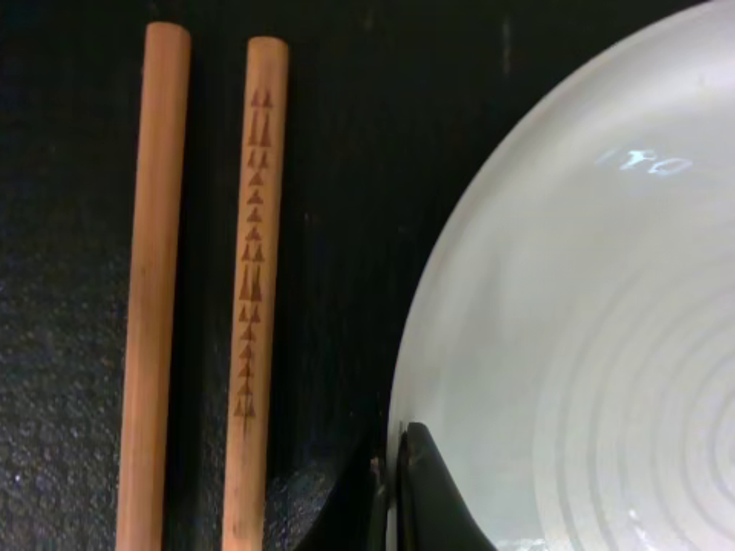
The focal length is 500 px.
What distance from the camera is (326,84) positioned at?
105 millimetres

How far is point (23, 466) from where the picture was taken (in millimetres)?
102

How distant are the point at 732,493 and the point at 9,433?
15.1 centimetres

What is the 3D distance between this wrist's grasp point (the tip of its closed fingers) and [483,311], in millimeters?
33

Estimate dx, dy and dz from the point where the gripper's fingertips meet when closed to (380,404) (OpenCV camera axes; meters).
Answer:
(-0.002, -0.007, 0.010)

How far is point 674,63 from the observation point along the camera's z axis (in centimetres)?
10.0

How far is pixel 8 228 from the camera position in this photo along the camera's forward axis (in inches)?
3.98

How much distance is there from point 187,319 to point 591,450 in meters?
0.089

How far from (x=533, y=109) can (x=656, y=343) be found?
0.056 meters

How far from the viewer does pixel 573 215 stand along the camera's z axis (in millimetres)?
100

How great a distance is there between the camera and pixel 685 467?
0.103 meters

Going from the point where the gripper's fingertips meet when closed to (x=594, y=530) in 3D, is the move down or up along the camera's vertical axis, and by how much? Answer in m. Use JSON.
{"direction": "down", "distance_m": 0.021}

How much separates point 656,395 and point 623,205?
1.63 inches

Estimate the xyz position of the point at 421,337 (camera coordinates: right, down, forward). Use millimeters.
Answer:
(11, 13, 103)

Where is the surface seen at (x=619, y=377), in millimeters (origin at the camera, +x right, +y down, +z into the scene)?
(54, 22, 102)

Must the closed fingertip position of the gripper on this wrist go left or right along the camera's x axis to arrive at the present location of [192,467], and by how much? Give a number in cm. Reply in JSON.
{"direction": "left", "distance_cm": 4.1}

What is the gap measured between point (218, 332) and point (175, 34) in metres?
0.059

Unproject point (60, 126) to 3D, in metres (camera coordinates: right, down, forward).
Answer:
(-0.060, -0.029, 0.101)

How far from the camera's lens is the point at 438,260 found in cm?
10.3

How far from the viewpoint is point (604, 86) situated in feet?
0.331

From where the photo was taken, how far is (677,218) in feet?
0.331
